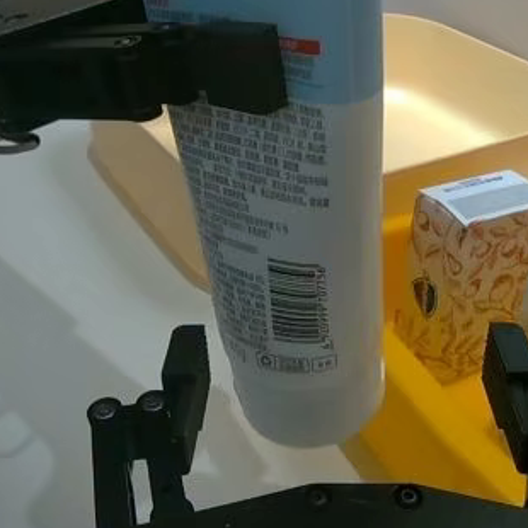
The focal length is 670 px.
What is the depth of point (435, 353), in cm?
33.0
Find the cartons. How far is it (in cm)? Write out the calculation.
Position in the image: (484, 266)
Edges: (454, 382), (491, 174)
Size in pixels = sqrt((491 - 454)^2 + (382 - 174)^2) = 211 px
Actual size: about 10.7 cm
Depth = focal length * actual size / size in pixels = 670 * 10.7 / 211 = 34.0 cm
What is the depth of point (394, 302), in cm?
36.7
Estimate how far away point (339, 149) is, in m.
0.144
